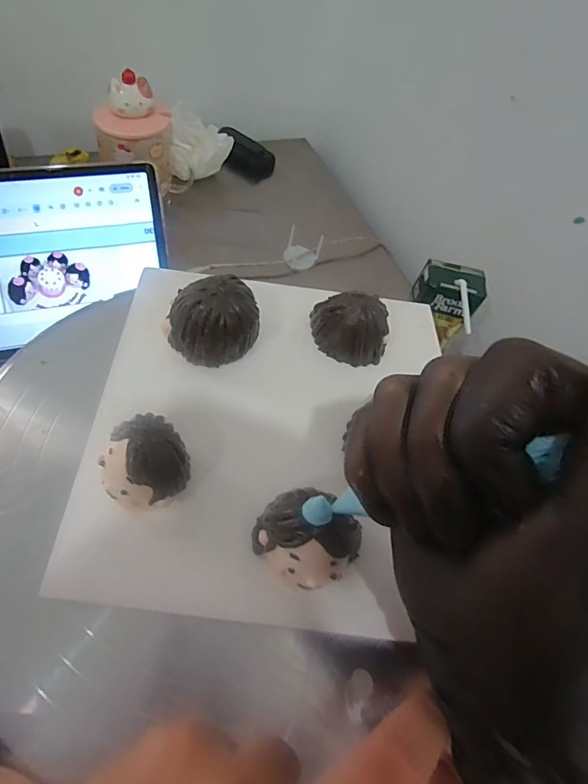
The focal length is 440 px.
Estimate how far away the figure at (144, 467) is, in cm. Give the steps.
Edges: (146, 413), (146, 508)
Physical size ≈ 4.7 cm
Size in the image = 508 - 413 = 95 px
Distance = focal length × physical size / size in the image = 440 × 4.7 / 95 = 21.8 cm
